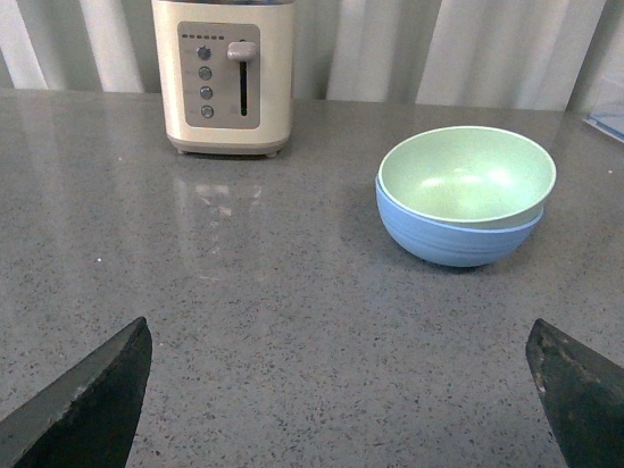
The depth of the surface at (247, 176) is 511 mm.
The camera's distance to the surface at (85, 348) comes out to 283 mm.
Judging by eye, the surface at (405, 351) is 301 mm from the camera.
